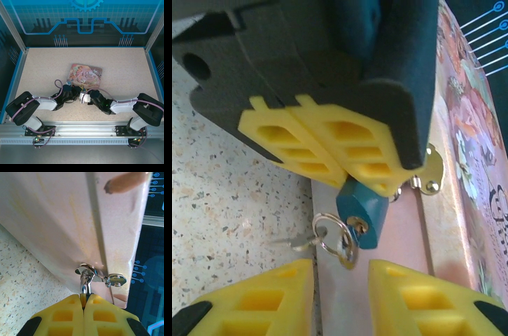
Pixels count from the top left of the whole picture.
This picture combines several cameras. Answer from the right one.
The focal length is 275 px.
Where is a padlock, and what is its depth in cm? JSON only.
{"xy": [362, 210], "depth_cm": 9.1}
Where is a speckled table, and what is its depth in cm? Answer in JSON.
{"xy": [196, 210], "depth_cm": 13.2}
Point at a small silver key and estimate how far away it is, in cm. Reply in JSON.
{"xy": [296, 243], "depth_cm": 16.2}
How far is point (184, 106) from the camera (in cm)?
13.9
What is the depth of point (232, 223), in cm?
14.3
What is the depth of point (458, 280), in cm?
10.5
